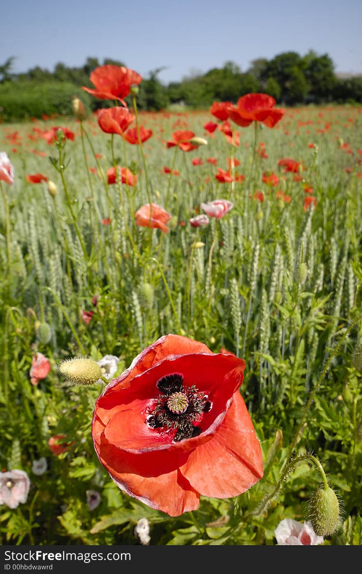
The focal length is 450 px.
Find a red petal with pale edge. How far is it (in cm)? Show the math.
Position in the image: (226, 456)
Edge pixels: (207, 495), (248, 414)
Size in pixels = sqrt((248 - 207)^2 + (495 - 414)^2) = 91 px
Physical size ≈ 4.0 cm
Depth = focal length * physical size / size in pixels = 450 * 4.0 / 91 = 19.8 cm
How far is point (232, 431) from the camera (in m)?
0.203
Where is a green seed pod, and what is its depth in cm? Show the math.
Position in the image: (324, 512)
Edge pixels: (324, 487), (325, 535)
Size in pixels = sqrt((325 - 324)^2 + (535 - 487)^2) = 48 px
Physical size ≈ 2.3 cm
Depth = focal length * physical size / size in pixels = 450 * 2.3 / 48 = 21.6 cm
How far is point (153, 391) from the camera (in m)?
0.225
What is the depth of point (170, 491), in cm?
19.5
